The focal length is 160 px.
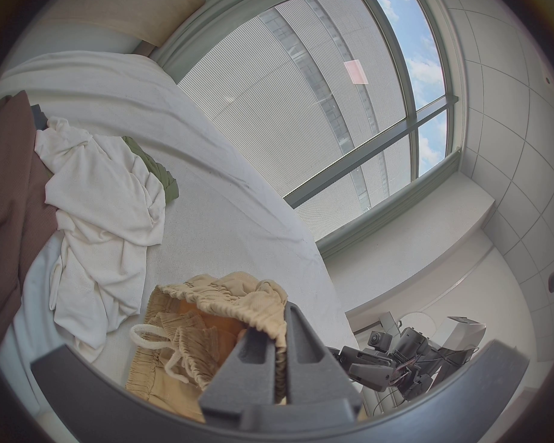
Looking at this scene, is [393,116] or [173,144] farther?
[393,116]

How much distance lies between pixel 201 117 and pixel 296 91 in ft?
2.306

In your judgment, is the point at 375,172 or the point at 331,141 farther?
the point at 375,172

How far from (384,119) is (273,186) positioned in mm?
1283

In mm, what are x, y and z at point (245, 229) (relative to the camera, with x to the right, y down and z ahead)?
(-99, 24, 487)

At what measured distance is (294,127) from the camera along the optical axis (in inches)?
43.54

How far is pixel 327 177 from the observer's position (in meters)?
1.386

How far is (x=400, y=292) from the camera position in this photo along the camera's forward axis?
1.776 m

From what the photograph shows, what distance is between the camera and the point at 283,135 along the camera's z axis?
113.3 centimetres

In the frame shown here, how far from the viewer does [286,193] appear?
4.991 feet

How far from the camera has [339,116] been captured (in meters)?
1.100

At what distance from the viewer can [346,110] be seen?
3.504 ft

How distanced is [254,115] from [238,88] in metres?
0.216

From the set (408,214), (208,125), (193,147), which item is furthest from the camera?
(408,214)

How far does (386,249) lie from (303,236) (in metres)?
1.319

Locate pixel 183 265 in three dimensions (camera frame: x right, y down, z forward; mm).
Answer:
(-160, 74, 237)

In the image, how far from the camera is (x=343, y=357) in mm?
206

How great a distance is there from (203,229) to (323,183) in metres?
1.271

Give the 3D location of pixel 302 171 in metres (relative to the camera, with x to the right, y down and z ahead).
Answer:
(0.239, -0.464, 1.394)

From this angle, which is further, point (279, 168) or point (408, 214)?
point (408, 214)

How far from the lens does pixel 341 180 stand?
4.731 ft

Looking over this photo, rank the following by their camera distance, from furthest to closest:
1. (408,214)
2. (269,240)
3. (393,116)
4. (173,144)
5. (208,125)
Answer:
(408,214)
(393,116)
(208,125)
(269,240)
(173,144)

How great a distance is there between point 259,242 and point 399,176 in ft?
6.605
